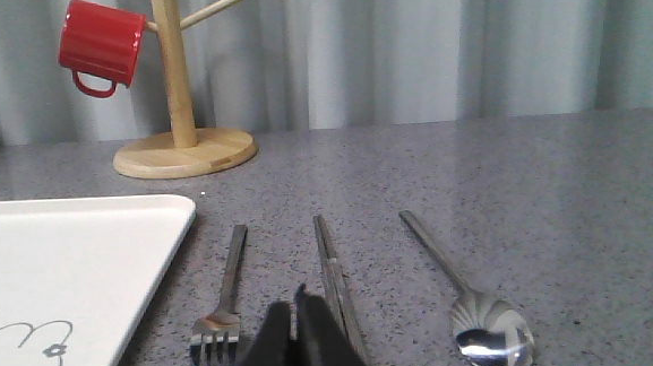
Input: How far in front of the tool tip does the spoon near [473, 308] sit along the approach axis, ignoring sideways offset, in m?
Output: That'd be 0.159 meters.
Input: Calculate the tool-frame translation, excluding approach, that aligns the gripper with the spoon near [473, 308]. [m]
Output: It's 0.095 meters right and 0.094 meters down.
